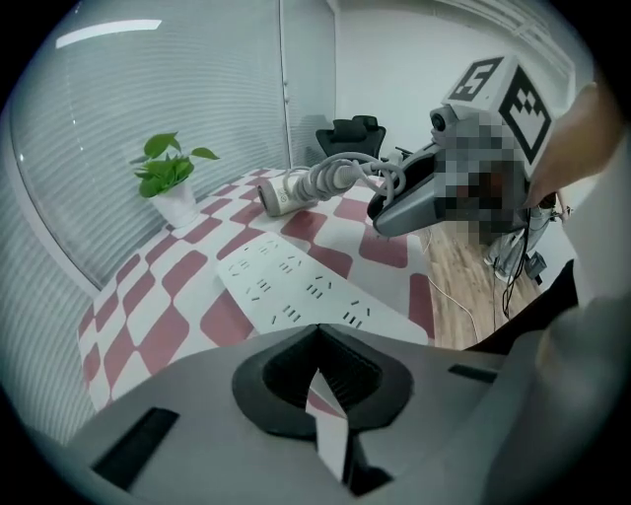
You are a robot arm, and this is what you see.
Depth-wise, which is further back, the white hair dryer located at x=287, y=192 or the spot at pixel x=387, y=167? the white hair dryer located at x=287, y=192
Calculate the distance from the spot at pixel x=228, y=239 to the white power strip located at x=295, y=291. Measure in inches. 7in
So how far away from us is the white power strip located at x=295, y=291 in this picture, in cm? 14cm
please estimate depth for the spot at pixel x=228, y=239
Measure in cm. 25cm
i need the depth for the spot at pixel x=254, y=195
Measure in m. 0.38m
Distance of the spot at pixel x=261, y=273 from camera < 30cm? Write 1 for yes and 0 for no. 1
